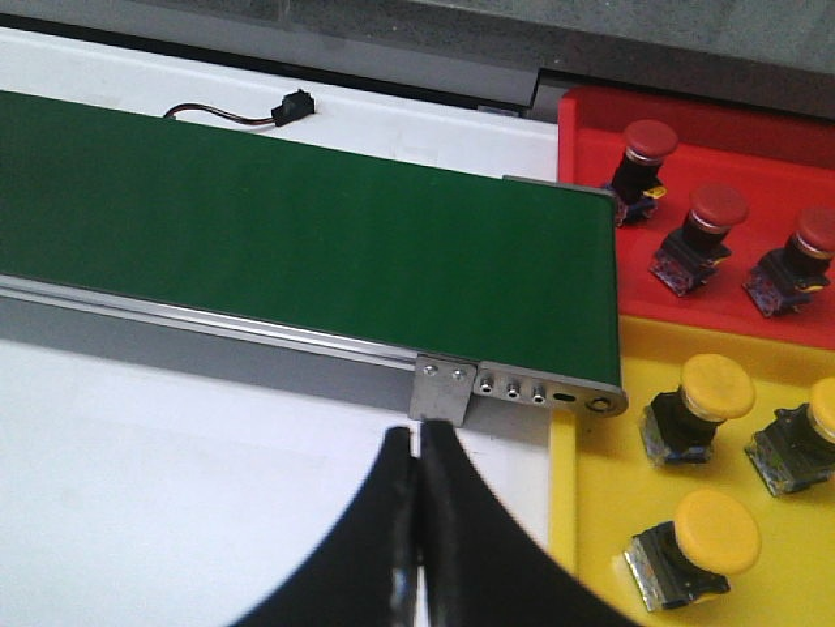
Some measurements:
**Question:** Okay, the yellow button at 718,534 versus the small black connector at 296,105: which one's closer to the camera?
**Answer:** The yellow button

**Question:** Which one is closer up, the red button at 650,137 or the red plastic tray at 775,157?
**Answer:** The red button

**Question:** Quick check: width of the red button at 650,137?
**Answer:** ~0.036 m

